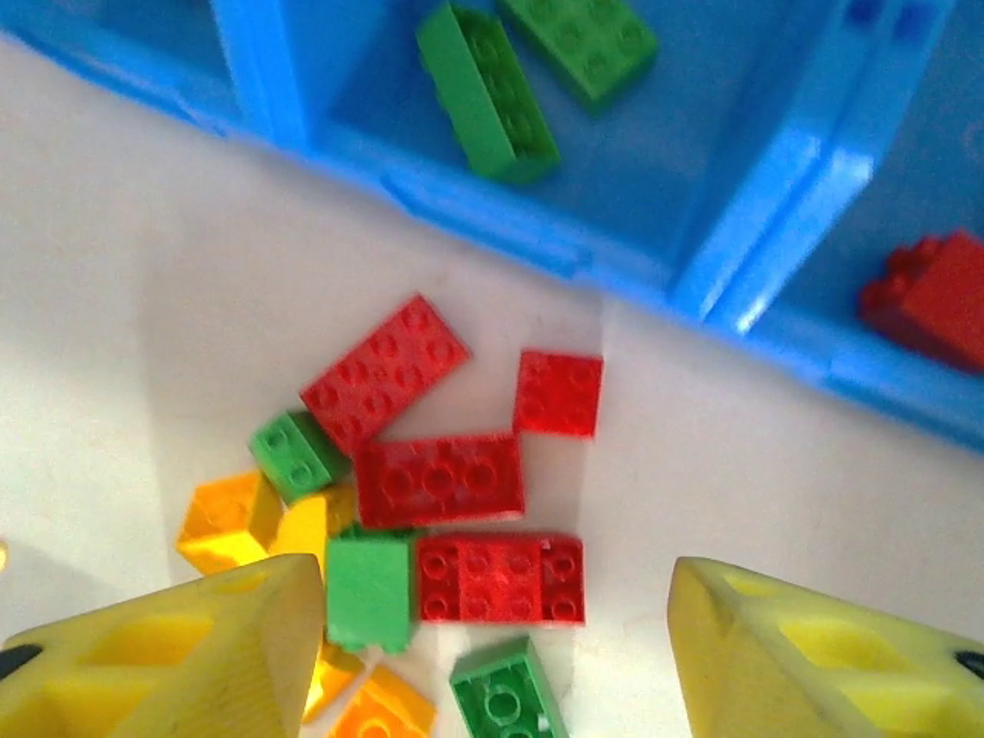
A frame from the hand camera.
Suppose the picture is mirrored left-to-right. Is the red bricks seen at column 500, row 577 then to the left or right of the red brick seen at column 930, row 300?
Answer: Right.
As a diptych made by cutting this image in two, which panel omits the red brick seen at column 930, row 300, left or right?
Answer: Left.
